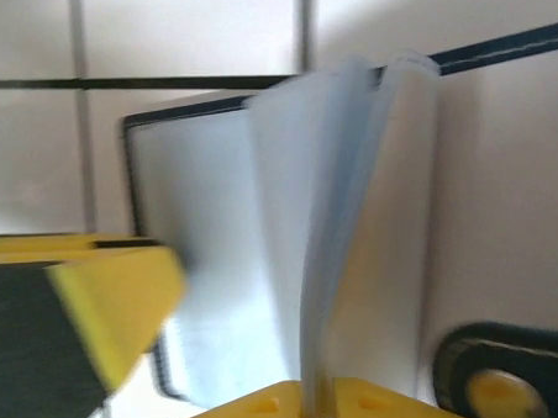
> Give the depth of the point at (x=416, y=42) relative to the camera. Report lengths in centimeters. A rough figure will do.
11
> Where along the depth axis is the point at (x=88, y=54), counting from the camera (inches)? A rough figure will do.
7
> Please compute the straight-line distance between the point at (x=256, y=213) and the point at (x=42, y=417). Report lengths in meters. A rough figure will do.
0.07
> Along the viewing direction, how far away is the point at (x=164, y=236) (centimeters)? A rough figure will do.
17
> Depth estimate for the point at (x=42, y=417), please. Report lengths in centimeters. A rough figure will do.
11
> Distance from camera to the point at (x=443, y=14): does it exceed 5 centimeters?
Yep
